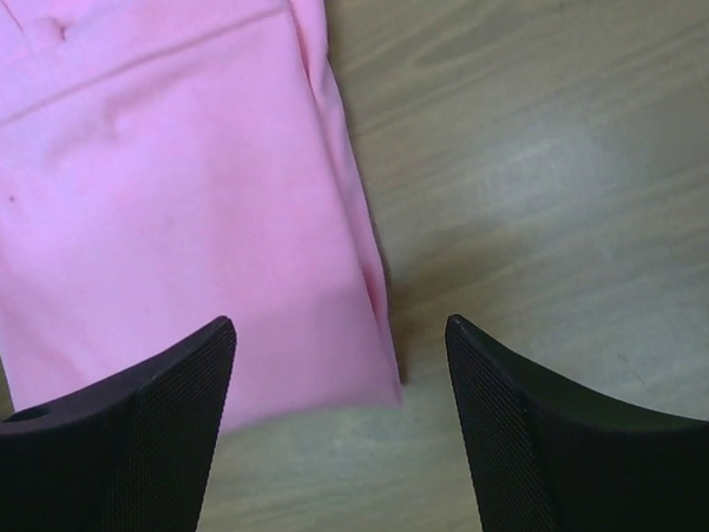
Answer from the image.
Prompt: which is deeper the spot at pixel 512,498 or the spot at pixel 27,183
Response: The spot at pixel 27,183

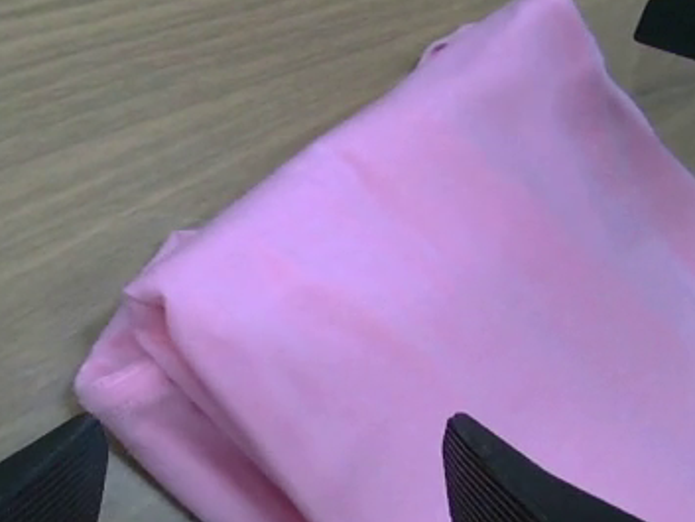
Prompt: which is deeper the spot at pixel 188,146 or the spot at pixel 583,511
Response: The spot at pixel 188,146

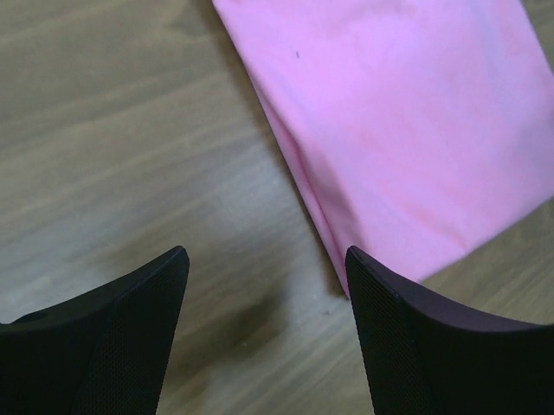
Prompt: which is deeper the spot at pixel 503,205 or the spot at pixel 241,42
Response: The spot at pixel 503,205

